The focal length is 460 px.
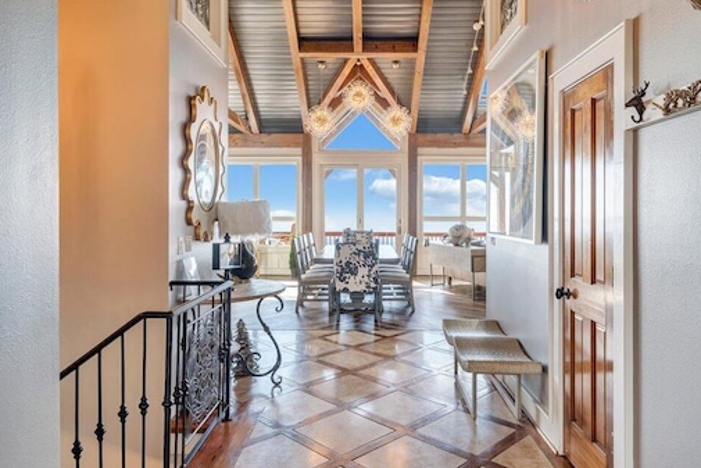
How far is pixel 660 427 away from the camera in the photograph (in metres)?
1.61

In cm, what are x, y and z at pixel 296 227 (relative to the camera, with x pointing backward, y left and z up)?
(-904, 105, 15)

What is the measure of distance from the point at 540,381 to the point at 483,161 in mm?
6576

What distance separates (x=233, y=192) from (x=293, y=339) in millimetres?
5124

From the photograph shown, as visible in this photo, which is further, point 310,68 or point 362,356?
point 310,68

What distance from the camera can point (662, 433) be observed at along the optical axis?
62.9 inches

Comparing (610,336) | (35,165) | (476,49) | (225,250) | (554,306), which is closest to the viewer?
(35,165)

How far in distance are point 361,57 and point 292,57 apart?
3.53ft

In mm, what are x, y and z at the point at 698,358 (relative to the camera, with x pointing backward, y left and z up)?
(-1392, -1081, -386)

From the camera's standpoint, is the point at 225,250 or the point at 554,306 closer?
the point at 554,306

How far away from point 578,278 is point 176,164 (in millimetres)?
2464

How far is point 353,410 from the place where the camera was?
316cm

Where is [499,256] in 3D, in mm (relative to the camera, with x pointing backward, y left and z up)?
(-3601, -1183, -174)

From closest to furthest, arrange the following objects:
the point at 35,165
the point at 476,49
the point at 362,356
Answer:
the point at 35,165, the point at 362,356, the point at 476,49

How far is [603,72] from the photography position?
1.95 meters

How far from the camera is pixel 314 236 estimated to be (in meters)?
8.82

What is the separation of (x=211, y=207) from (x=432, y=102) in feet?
19.1

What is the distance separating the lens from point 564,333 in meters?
2.47

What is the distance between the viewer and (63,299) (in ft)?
9.65

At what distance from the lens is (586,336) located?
7.29 ft

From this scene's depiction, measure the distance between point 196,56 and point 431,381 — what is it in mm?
3026

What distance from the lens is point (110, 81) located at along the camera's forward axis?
112 inches

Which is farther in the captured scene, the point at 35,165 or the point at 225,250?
the point at 225,250
